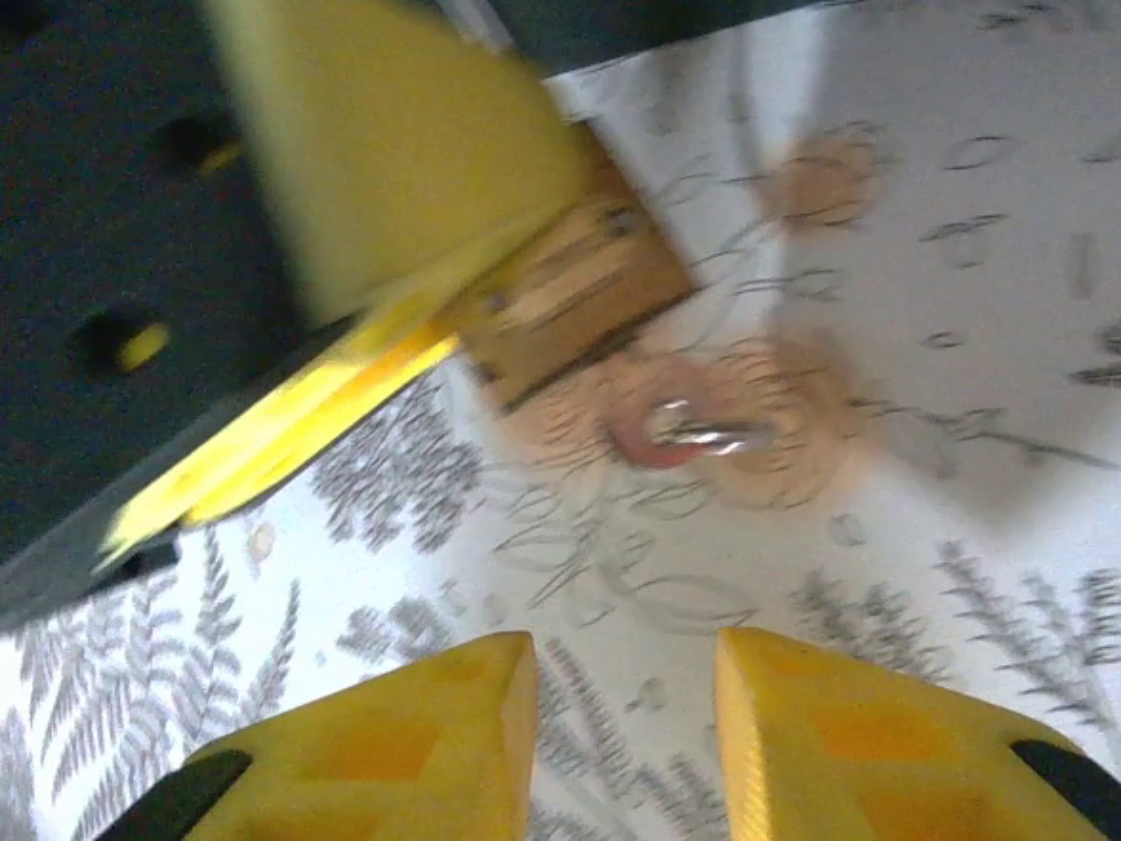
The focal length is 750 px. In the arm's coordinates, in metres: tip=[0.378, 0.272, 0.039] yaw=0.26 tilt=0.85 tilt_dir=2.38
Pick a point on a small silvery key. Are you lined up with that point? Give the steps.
Small silvery key: at (704, 433)
Going straight down, the gripper lands at: (706, 650)
Offset right in the picture ≈ 0.002 m
Offset up in the picture ≈ 0.034 m
Picture right, in the arm's axes = (cos(yaw), sin(yaw)) = (cos(0.26), sin(0.26)) = (0.966, 0.257)
Picture up, in the arm's axes = (-sin(yaw), cos(yaw)) = (-0.257, 0.966)
Move = offset right × picture right + offset up × picture up = 0.002 × (0.966, 0.257) + 0.034 × (-0.257, 0.966) = (-0.007, 0.033) m
Goal = tip + move = (0.378, 0.272) + (-0.007, 0.033) = (0.371, 0.305) m
Distance to move = √((-0.007)² + 0.033²) = 0.034 m
Lined up (within 0.02 m)? 0.034 ≥ 0.02, so no
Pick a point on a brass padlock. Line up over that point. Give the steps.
Brass padlock: at (574, 290)
Going straight down, the gripper lands at: (706, 650)
Offset right in the picture ≈ 0.005 m (measured parallel to the ground, though from here the point appears left of the landing spot)
Offset up in the picture ≈ 0.043 m
Picture right, in the arm's axes = (cos(yaw), sin(yaw)) = (cos(0.26), sin(0.26)) = (0.966, 0.257)
Picture up, in the arm's axes = (-sin(yaw), cos(yaw)) = (-0.257, 0.966)
Move = offset right × picture right + offset up × picture up = 0.005 × (0.966, 0.257) + 0.043 × (-0.257, 0.966) = (-0.006, 0.043) m
Goal = tip + move = (0.378, 0.272) + (-0.006, 0.043) = (0.372, 0.315) m
Distance to move = √((-0.006)² + 0.043²) = 0.043 m
Already lined up (within 0.02 m)? 0.043 ≥ 0.02, so no
